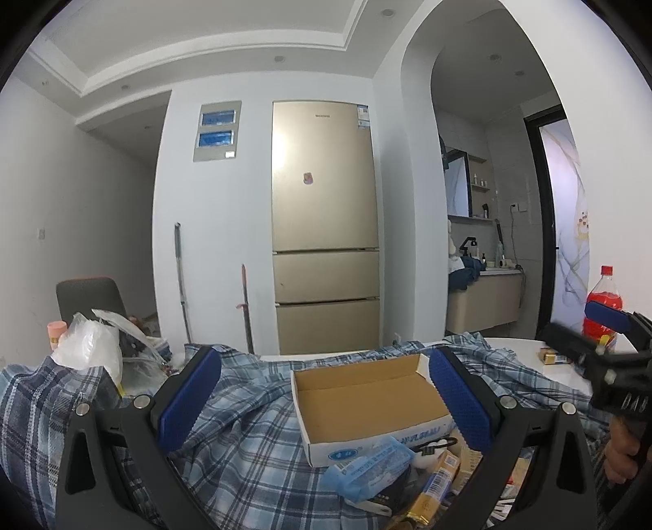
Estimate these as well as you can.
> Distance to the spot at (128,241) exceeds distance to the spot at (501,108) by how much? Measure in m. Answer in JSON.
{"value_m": 1.06}
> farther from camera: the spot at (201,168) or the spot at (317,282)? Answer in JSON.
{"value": "spot at (201,168)"}
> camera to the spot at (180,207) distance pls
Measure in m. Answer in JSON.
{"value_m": 1.50}
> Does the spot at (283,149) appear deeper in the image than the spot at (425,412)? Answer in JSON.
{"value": true}
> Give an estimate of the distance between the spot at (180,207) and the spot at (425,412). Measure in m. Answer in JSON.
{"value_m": 1.80}
